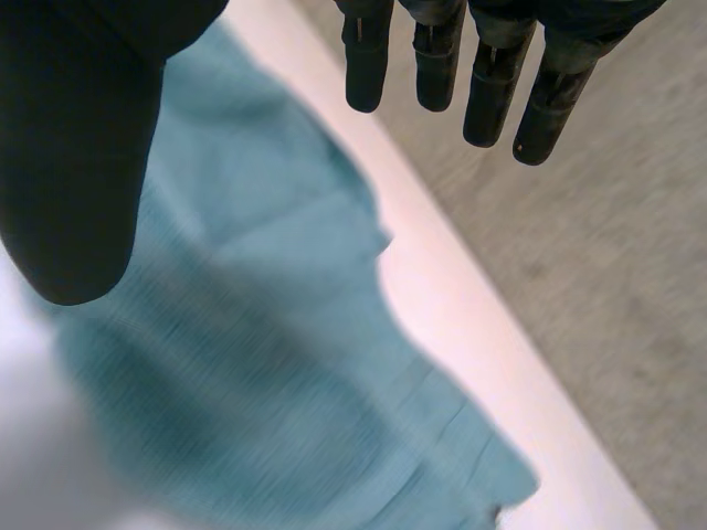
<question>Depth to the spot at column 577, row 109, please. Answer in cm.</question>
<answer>63 centimeters</answer>
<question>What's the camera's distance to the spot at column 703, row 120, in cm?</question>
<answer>55 centimeters</answer>
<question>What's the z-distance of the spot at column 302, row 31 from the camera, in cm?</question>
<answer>83 centimeters</answer>
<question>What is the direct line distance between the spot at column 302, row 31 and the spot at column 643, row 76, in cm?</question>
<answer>58 centimeters</answer>
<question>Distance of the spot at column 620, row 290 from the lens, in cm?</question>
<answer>62 centimeters</answer>
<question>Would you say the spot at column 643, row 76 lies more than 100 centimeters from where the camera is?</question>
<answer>no</answer>
